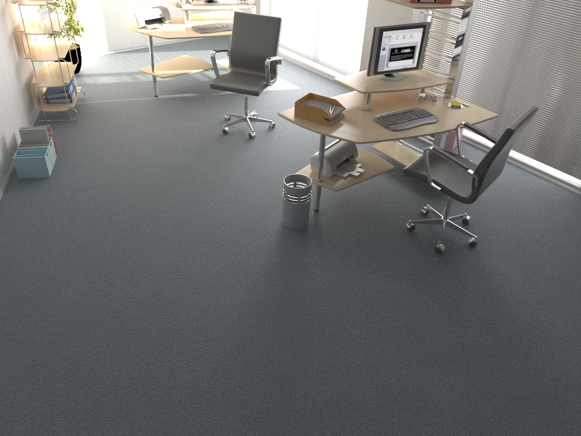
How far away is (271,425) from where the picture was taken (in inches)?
103

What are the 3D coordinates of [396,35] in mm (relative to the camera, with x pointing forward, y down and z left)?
(4024, -1387, -808)

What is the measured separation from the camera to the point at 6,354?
289 centimetres

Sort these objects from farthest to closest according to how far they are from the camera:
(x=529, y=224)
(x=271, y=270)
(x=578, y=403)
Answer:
(x=529, y=224) > (x=271, y=270) > (x=578, y=403)

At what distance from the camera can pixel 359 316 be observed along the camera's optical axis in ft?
10.7

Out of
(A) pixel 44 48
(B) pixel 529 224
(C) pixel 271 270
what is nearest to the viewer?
(C) pixel 271 270

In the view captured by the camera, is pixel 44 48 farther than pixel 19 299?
Yes

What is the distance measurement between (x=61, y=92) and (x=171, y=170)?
1693 millimetres

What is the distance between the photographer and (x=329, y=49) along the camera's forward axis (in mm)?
6672

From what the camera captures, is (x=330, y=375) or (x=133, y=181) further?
(x=133, y=181)

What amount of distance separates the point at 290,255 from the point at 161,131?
229 cm

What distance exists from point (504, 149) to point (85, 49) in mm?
5678

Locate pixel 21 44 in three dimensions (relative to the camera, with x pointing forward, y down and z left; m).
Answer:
(4.89, -1.60, 2.49)

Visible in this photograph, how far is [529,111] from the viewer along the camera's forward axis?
3389 mm

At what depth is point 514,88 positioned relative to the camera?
16.0ft

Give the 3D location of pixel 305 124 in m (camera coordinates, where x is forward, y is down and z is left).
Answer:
(3.82, -0.68, -0.11)

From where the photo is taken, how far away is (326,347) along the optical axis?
3048 millimetres

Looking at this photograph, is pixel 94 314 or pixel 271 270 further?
pixel 271 270

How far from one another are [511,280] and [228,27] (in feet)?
12.9

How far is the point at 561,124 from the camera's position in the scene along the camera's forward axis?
15.2 ft

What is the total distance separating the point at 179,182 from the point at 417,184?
6.78 feet

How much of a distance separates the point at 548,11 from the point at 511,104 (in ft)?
2.80

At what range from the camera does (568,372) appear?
9.79ft
